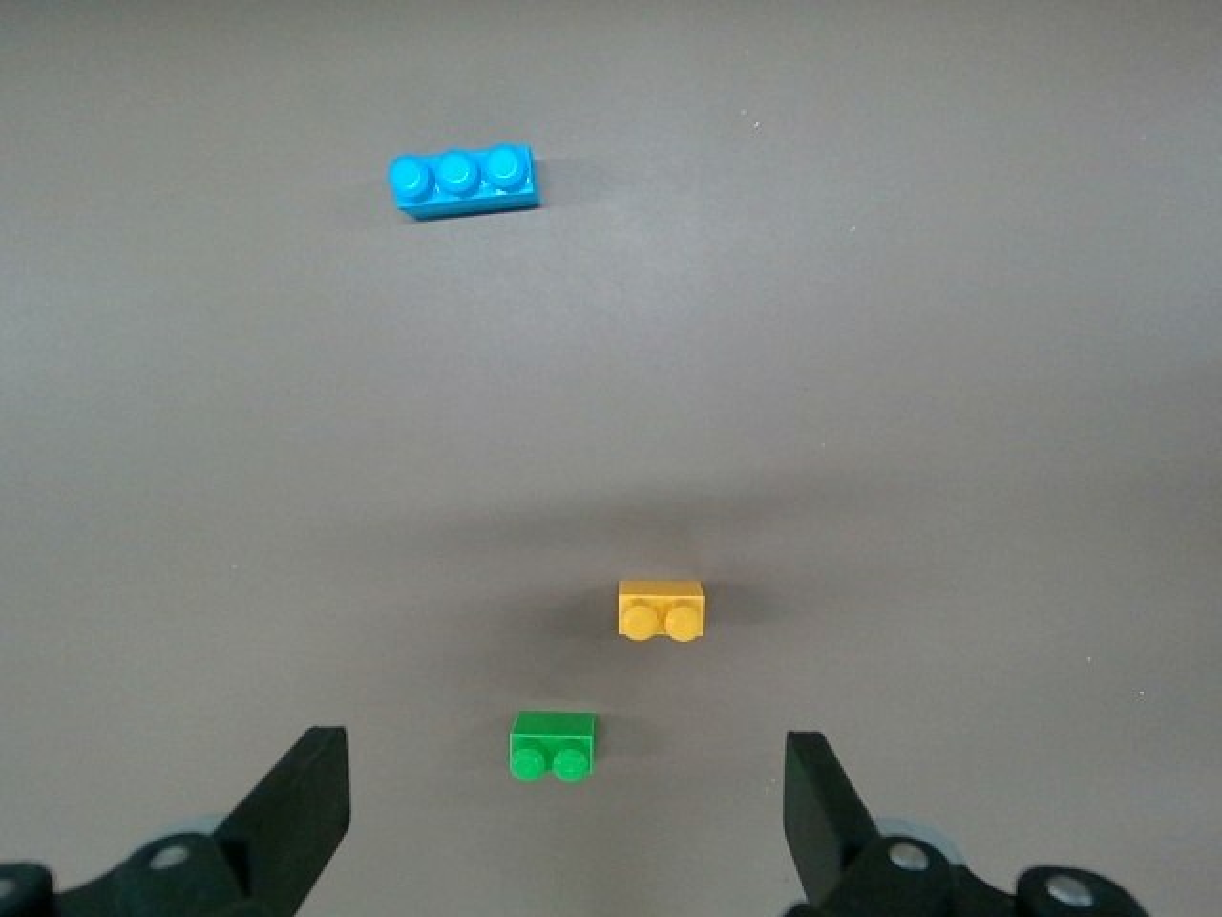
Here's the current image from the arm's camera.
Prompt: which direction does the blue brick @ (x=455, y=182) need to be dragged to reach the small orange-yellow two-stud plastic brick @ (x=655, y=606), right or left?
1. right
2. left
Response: 1

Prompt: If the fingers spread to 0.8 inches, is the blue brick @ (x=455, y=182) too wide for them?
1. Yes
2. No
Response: 1

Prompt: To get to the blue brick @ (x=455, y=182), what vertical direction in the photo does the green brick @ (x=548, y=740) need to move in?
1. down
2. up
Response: 2

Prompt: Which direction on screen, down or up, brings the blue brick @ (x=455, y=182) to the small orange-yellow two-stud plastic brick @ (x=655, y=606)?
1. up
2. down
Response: 2

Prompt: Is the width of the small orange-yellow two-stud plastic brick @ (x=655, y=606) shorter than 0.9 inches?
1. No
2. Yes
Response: 1

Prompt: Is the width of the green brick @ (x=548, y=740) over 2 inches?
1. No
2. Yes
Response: 2

